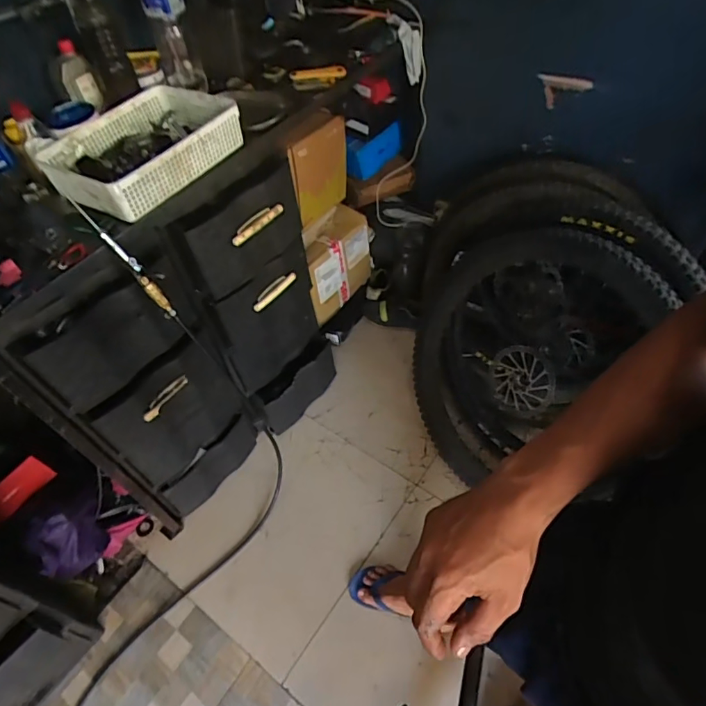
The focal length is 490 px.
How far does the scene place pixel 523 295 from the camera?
4.614ft

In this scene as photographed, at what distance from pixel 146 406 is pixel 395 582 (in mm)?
729

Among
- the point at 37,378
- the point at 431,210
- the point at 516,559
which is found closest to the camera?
the point at 516,559

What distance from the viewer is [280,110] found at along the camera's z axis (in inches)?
43.41

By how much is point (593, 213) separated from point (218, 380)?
96.3 cm

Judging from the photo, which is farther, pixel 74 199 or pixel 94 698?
pixel 94 698

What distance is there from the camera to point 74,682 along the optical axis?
1183mm

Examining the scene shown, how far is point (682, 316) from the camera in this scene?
0.400 metres

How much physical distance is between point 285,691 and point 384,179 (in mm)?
1435

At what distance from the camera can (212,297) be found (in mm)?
1068

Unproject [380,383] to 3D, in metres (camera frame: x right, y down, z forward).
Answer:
(0.093, 0.104, 1.655)

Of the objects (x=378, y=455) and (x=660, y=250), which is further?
(x=378, y=455)

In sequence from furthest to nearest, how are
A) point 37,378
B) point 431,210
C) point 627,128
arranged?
point 431,210
point 627,128
point 37,378

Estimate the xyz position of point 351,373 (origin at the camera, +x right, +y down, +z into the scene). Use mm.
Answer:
(-4, 69, 1661)

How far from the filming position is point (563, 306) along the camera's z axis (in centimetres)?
137.5

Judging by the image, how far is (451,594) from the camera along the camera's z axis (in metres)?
0.369

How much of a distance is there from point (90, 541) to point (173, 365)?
1.811 ft

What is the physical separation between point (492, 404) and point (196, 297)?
0.889 meters

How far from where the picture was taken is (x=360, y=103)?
147.0 cm

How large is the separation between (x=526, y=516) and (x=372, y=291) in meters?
1.474

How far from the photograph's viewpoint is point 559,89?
124.0 cm

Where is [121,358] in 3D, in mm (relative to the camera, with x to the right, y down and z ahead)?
(-433, 11, 915)

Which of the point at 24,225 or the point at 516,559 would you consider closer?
the point at 516,559
